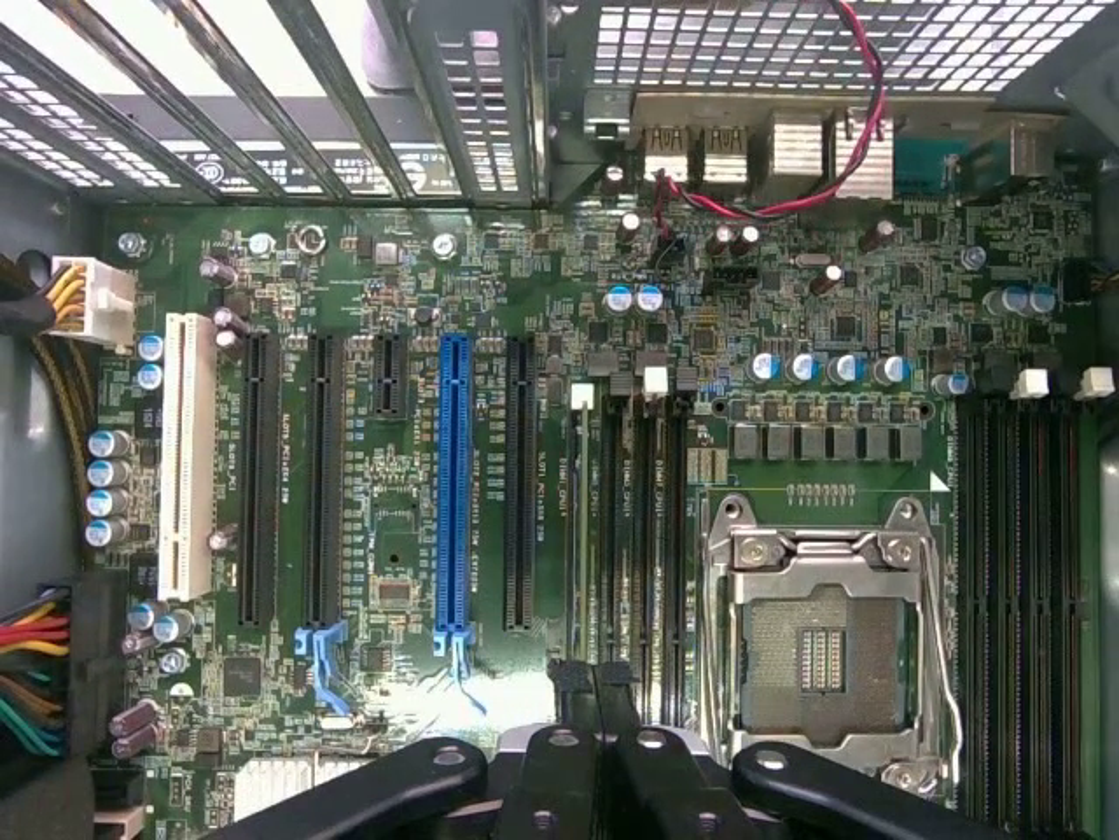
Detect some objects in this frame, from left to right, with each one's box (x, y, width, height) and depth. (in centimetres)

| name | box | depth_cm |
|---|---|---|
| colored wire bundle | [0, 257, 96, 261] | 20.6 |
| colored wire bundle | [40, 264, 46, 67] | 19.0 |
| white power connector | [51, 256, 85, 96] | 20.2 |
| green motherboard | [98, 182, 997, 658] | 20.9 |
| white PCI slot | [157, 313, 60, 287] | 20.5 |
| black PCIe slot | [238, 332, 42, 294] | 21.2 |
| black PCIe slot | [304, 336, 40, 290] | 21.2 |
| black RAM slot | [372, 334, 37, 86] | 21.0 |
| blue PCIe slot | [434, 334, 38, 322] | 20.6 |
| black PCIe slot | [505, 338, 32, 292] | 21.0 |
| black PCIe slot | [598, 397, 26, 265] | 21.5 |
| black PCIe slot | [629, 399, 32, 322] | 21.6 |
| black PCIe slot | [661, 402, 30, 324] | 21.6 |
| red cable | [663, 0, 222, 220] | 11.9 |
| black RAM slot | [958, 401, 123, 434] | 21.9 |

